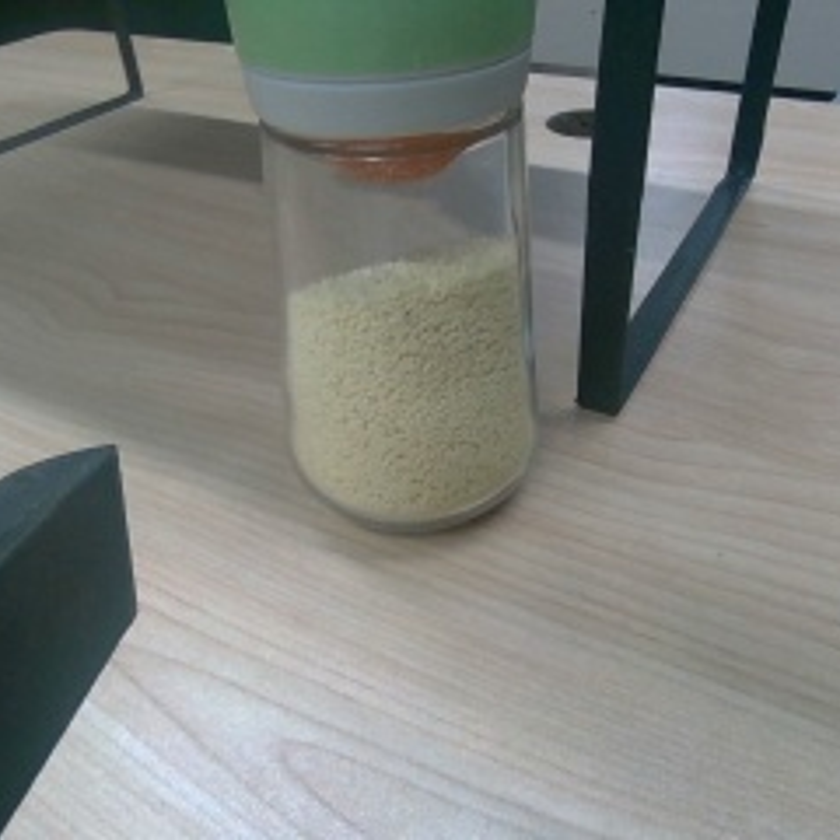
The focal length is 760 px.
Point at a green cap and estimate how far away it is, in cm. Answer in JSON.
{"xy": [386, 40], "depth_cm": 12.1}
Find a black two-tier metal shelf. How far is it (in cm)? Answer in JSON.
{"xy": [635, 211], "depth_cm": 18.3}
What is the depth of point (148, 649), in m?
0.17
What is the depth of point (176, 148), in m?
0.42
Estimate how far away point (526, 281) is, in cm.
16.6
